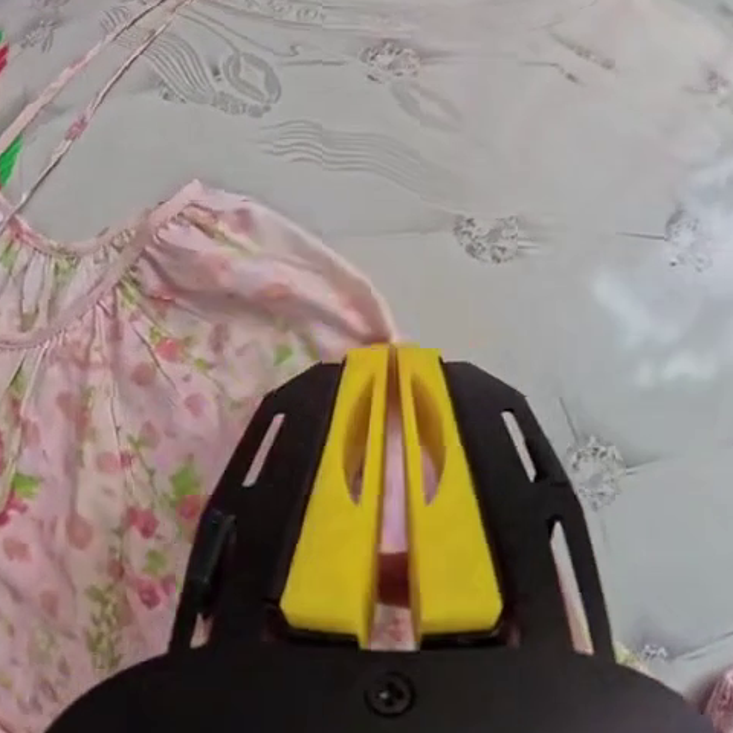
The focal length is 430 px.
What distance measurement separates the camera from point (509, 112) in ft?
0.816

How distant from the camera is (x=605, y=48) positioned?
0.256 m

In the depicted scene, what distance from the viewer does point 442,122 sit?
0.249 m

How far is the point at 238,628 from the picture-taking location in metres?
0.057

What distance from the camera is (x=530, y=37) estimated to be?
25.7 centimetres

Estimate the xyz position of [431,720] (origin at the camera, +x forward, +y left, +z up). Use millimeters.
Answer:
(41, -8, -43)

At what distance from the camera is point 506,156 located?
0.245 meters

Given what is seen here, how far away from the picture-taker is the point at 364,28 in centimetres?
26.1

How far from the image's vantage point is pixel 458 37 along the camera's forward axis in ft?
0.846

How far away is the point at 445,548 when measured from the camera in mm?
67
